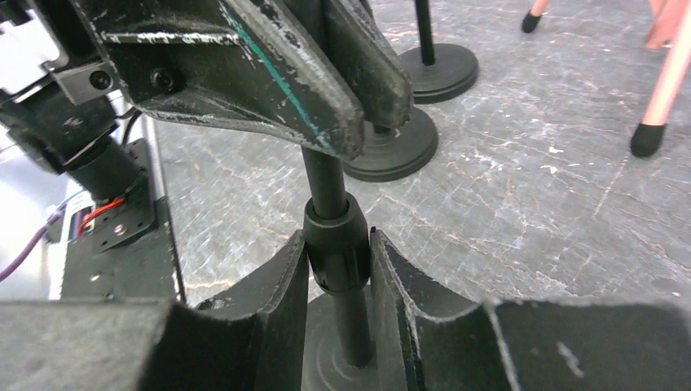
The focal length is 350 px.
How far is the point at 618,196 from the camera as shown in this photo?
0.884 ft

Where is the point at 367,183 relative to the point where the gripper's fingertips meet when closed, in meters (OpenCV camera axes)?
(0.024, -0.029, 0.196)

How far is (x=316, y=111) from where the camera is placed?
74 mm

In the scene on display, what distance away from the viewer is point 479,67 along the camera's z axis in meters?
0.431

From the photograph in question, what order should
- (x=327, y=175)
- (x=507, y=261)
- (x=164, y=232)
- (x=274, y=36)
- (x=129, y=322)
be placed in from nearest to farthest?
(x=129, y=322) → (x=274, y=36) → (x=327, y=175) → (x=507, y=261) → (x=164, y=232)

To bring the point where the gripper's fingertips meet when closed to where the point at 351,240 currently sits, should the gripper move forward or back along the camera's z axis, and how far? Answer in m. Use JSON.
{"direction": "back", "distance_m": 0.025}

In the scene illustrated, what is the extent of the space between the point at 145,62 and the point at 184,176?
355 mm

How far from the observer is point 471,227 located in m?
0.284

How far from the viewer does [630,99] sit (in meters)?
0.334

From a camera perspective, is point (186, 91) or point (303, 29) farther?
point (186, 91)

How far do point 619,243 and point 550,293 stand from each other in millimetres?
65

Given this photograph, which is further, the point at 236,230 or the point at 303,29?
the point at 236,230

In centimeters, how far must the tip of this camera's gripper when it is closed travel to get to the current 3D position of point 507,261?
16.6

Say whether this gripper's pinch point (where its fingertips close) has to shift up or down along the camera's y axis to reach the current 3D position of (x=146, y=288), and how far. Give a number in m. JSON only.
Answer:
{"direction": "down", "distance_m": 0.068}

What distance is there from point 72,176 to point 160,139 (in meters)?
0.145

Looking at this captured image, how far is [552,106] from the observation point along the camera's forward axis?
35.4 centimetres

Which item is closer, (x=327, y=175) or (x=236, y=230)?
(x=327, y=175)

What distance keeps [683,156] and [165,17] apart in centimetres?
36.9

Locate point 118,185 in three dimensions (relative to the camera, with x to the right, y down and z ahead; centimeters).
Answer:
(-26.0, -1.3, 40.3)

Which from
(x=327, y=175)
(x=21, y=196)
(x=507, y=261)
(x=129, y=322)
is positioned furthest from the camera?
(x=21, y=196)

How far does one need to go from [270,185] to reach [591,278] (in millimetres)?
294

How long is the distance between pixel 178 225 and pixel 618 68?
49.2 cm

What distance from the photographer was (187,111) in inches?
4.02

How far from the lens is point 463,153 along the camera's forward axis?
341 mm

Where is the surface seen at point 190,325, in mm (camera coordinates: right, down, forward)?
(-16, 14, 37)

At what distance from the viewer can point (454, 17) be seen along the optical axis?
53.3cm

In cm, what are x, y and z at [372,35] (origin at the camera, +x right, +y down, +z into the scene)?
(0.7, -3.6, 7.9)
